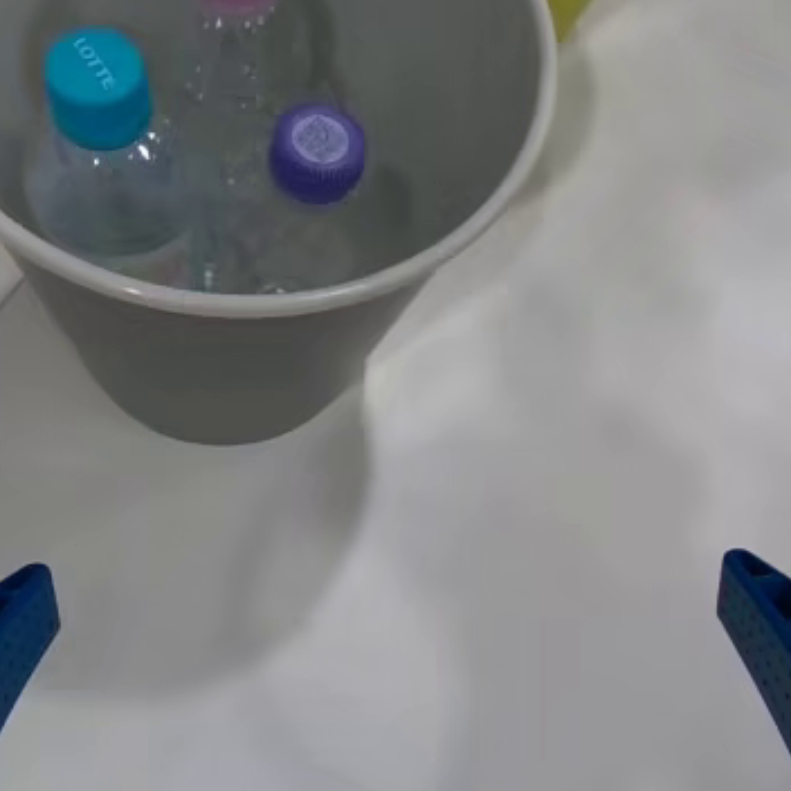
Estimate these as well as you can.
For a two-finger grasp, how wide is the purple screw cap seen at (320, 153)? Round it.
Answer: 3 centimeters
How far from the camera would you say the purple screw cap seen at (320, 153) is? Round it.
Answer: 28 centimeters
Taking depth into account, what's the distance between the purple screw cap seen at (320, 153) and the blue-capped bottle seen at (97, 88)? Round it.
Answer: 7 centimeters
Distance of the blue-capped bottle seen at (97, 88) from the lens? Round it.
Answer: 27 centimeters
